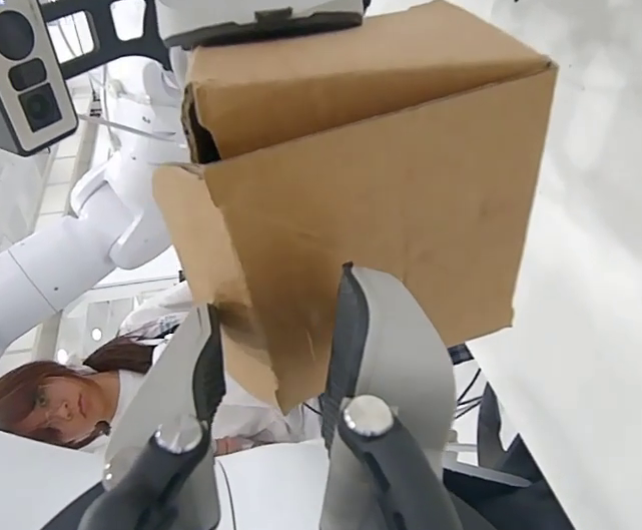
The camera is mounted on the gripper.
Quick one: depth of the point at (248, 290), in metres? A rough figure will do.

0.12

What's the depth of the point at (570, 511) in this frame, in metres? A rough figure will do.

0.27

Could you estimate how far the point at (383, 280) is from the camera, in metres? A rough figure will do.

0.11

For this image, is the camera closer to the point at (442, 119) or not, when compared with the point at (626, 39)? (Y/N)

Y

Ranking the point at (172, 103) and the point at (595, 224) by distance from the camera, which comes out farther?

point at (172, 103)

